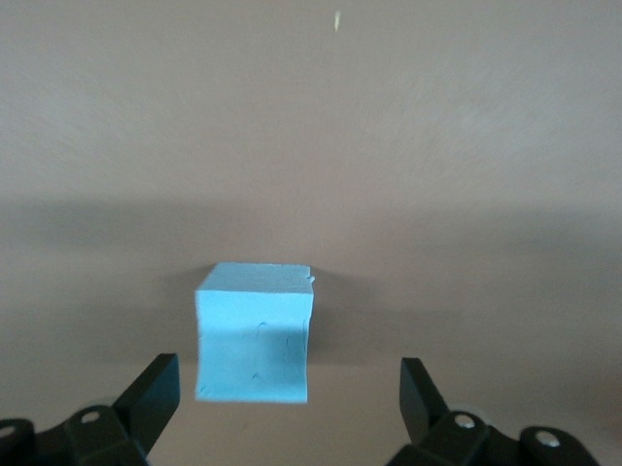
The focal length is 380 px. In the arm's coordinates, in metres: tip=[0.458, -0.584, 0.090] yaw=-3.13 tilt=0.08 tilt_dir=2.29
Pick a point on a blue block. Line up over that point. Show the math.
Blue block: at (255, 333)
Where the gripper would land: (291, 348)
Offset right in the picture ≈ -0.019 m
Offset up in the picture ≈ 0.008 m
Picture right, in the arm's axes = (cos(yaw), sin(yaw)) = (cos(-3.13), sin(-3.13)) = (-1.000, -0.012)
Picture up, in the arm's axes = (-sin(yaw), cos(yaw)) = (0.012, -1.000)
Move = offset right · picture right + offset up · picture up = -0.019 · (-1.000, -0.012) + 0.008 · (0.012, -1.000) = (0.019, -0.008) m
Target = tip + move = (0.458, -0.584) + (0.019, -0.008) = (0.477, -0.592) m
Distance to move = √(0.019² + (-0.008)²) = 0.021 m
Lined up before the move (within 0.02 m)? 0.021 ≥ 0.02, so no
